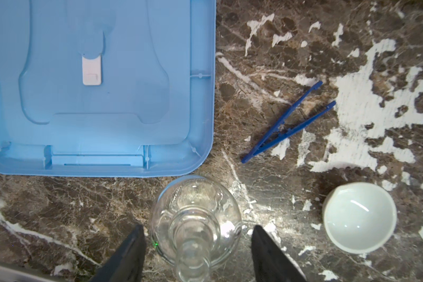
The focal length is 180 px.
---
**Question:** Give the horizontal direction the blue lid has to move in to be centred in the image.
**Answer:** right

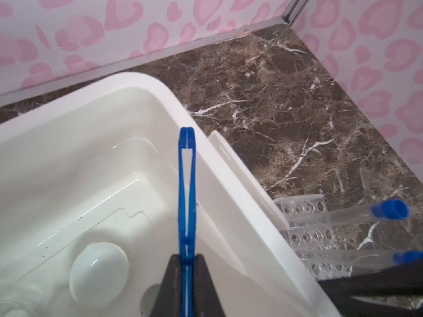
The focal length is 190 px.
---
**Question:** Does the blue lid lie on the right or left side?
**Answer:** right

